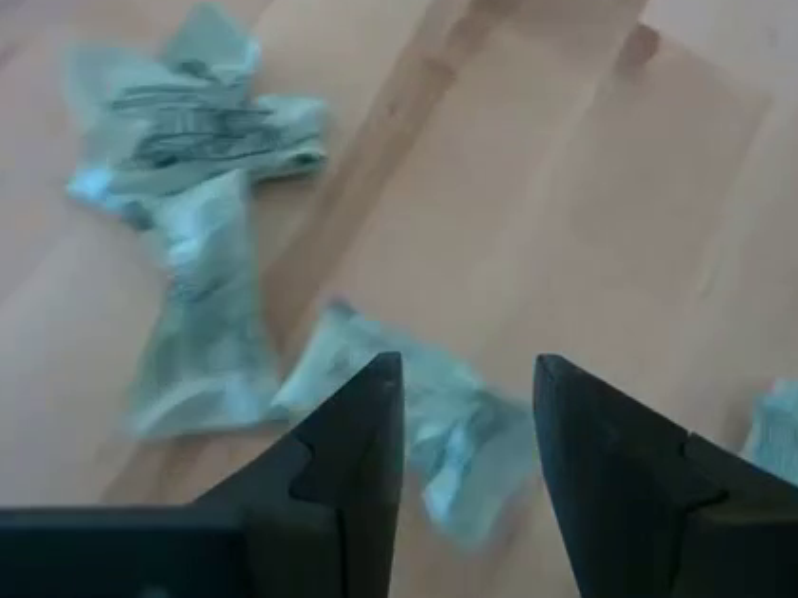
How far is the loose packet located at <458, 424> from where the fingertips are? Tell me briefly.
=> Close to 1.9 centimetres.
